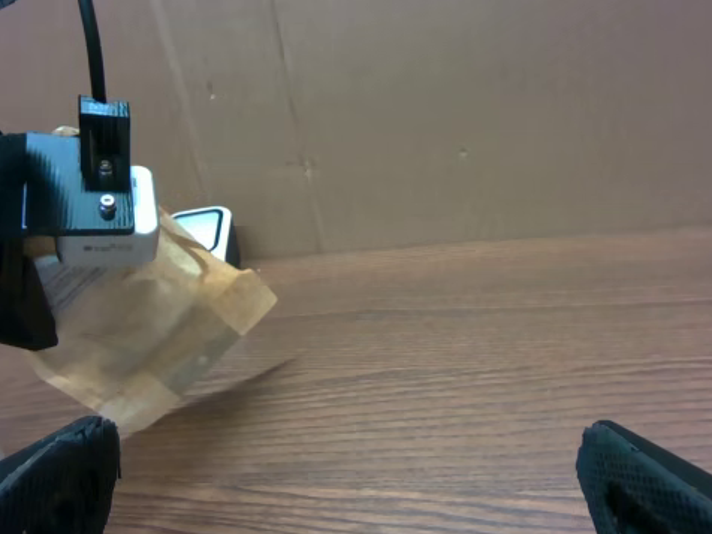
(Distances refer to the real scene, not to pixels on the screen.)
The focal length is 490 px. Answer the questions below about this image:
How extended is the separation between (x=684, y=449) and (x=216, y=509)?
299 millimetres

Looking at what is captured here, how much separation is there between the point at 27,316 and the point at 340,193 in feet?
1.420

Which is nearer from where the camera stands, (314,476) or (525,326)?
(314,476)

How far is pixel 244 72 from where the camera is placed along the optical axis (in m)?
0.578

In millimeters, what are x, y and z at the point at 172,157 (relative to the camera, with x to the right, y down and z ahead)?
(-243, -145, 639)

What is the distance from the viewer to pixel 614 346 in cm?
40.2

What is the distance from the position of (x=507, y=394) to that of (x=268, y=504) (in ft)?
0.622

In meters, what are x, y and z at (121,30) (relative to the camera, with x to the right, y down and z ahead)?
(-0.282, -0.285, 0.578)

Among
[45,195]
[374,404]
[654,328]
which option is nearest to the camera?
[45,195]

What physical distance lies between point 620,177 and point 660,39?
14.7 cm

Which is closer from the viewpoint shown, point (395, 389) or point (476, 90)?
point (395, 389)

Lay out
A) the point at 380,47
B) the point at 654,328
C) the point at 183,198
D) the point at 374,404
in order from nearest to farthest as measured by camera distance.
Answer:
the point at 374,404 → the point at 654,328 → the point at 380,47 → the point at 183,198

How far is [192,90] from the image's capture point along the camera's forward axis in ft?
1.957

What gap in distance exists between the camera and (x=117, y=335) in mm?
304

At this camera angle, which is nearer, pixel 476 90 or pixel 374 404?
pixel 374 404

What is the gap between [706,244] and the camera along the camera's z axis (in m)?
0.534

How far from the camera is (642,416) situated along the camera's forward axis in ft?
1.085

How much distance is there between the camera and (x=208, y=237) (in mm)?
571

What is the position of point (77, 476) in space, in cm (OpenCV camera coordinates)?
(-4.7, 3.5, 8.1)

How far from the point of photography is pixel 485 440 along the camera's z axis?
0.331 metres

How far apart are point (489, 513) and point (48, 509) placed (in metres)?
0.265

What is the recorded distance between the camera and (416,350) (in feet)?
1.434

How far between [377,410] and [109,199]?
25.0 centimetres
